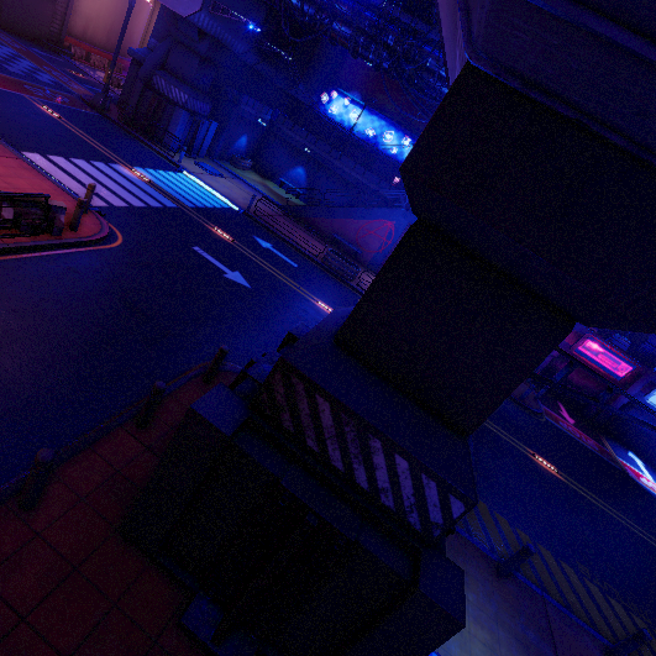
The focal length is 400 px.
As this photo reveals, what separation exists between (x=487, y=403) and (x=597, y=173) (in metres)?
2.74

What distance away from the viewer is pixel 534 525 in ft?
42.3

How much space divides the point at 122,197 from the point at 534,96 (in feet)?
54.5

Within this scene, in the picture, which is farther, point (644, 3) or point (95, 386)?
point (95, 386)

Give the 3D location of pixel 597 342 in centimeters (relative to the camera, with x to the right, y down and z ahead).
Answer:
(1674, 83, 2540)

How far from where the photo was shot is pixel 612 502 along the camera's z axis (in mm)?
17945

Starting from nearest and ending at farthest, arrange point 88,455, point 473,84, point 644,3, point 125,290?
point 644,3, point 473,84, point 88,455, point 125,290

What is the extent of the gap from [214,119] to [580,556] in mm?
32237

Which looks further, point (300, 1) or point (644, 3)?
point (300, 1)

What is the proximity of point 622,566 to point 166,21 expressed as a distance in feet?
122

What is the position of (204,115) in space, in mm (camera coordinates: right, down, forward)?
(-8610, -14803, 26404)

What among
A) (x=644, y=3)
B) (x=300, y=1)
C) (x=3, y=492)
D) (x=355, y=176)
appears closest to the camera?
(x=644, y=3)

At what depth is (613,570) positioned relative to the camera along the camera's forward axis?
43.9ft

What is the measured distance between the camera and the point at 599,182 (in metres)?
3.61

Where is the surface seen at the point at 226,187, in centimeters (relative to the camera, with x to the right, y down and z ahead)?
(-672, -935, 2538)

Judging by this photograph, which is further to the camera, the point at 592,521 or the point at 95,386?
the point at 592,521

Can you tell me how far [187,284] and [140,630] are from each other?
32.2ft

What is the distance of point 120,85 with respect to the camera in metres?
33.8

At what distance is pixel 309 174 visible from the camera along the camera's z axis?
112 ft

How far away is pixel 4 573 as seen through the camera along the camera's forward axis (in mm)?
4849

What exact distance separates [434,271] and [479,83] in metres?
1.94

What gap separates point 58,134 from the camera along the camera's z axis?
17.6 meters

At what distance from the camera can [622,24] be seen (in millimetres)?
2016
